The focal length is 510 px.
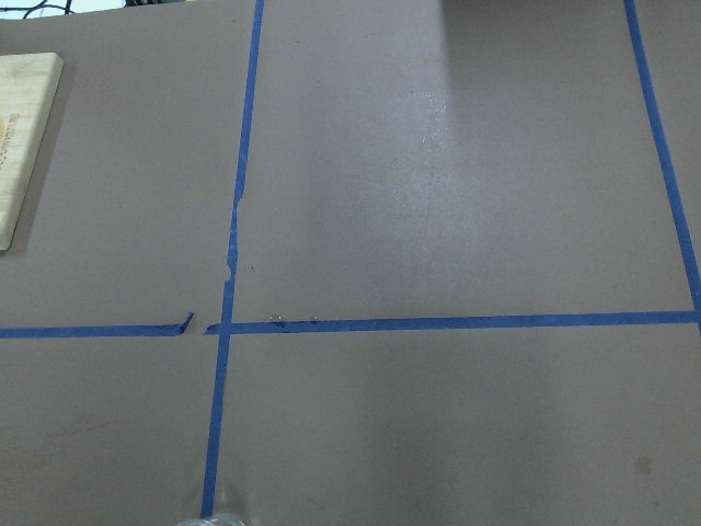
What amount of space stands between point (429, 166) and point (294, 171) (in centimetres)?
13.3

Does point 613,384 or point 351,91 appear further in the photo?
point 351,91

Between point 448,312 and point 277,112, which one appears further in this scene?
point 277,112

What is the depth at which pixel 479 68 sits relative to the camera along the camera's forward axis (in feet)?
1.700

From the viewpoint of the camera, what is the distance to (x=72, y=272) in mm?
495

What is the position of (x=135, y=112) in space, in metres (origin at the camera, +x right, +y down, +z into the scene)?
(-0.237, -0.163, 0.554)

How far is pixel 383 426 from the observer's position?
0.410 metres

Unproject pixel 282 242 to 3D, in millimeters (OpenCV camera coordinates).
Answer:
(-66, -18, 478)

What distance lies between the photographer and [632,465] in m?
0.379

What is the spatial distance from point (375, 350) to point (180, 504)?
0.658 ft

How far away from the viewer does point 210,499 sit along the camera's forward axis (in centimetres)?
40.7

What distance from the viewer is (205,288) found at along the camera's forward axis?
472 mm

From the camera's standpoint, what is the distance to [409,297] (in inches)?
17.51

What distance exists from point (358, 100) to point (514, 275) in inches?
9.38

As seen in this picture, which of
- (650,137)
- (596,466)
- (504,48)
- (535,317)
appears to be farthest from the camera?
(504,48)

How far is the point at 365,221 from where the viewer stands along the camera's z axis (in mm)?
475

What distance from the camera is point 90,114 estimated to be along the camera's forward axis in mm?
561

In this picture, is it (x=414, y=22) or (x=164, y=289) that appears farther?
(x=414, y=22)

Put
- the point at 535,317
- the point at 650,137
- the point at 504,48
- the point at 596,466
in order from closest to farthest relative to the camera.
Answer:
the point at 596,466 → the point at 535,317 → the point at 650,137 → the point at 504,48

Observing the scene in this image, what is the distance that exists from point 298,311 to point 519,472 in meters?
0.221

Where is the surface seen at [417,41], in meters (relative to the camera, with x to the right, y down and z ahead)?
(0.070, -0.235, 0.539)

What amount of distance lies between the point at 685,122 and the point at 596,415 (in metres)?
0.287

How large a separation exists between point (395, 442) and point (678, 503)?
0.685 ft
